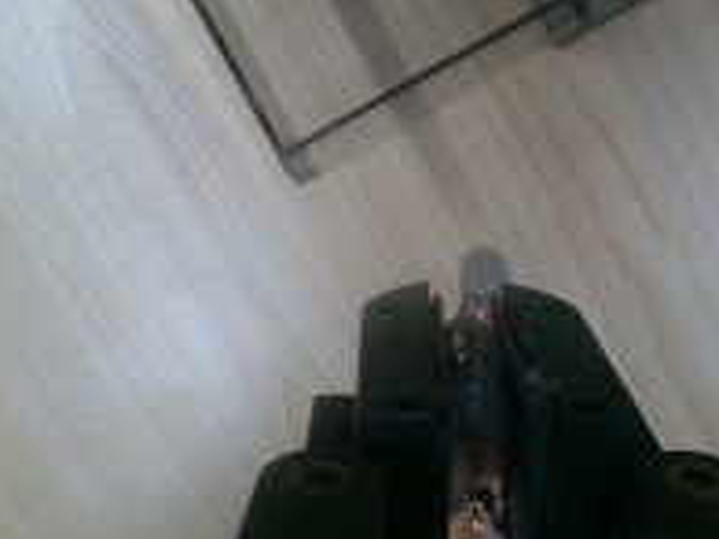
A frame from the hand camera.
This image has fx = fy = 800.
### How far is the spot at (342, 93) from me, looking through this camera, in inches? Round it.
Approximately 10 in

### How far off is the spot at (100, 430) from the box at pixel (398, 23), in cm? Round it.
Approximately 16 cm

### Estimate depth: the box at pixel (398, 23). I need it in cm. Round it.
Approximately 24 cm

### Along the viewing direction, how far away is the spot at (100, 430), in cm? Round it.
Approximately 26 cm

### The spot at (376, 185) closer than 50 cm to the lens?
Yes

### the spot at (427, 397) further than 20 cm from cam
No

